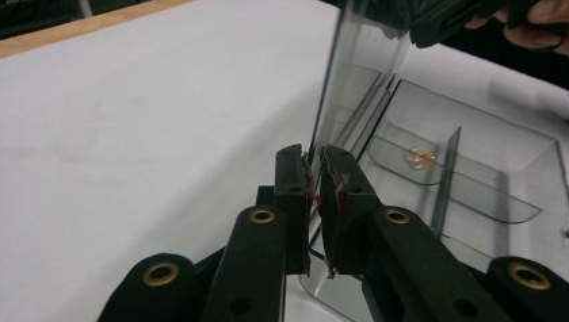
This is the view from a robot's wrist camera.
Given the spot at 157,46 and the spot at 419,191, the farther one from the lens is the spot at 157,46.
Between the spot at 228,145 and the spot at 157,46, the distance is 0.175 m.
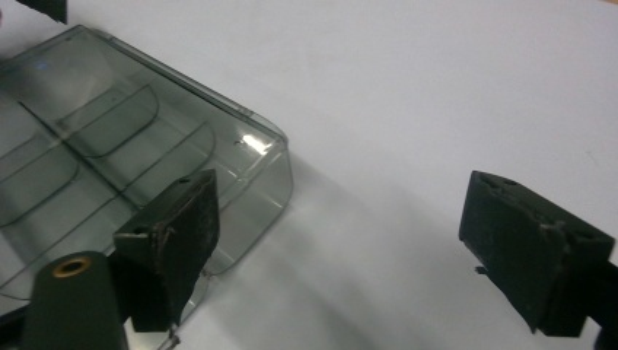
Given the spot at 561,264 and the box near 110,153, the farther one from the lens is the box near 110,153.
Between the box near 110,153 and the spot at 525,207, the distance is 0.221 m.
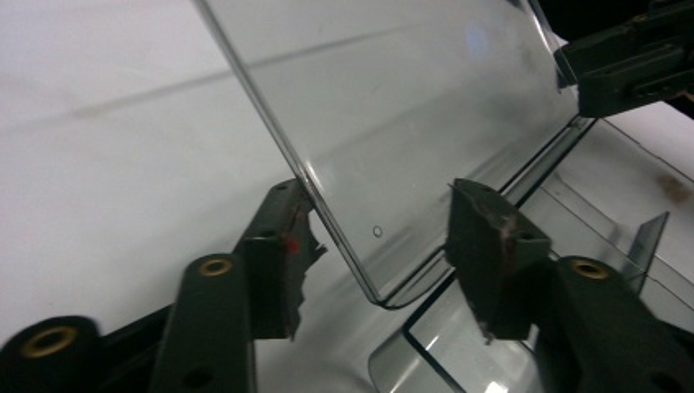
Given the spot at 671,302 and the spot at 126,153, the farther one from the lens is the spot at 671,302.
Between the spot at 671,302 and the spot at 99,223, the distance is 0.270 m.
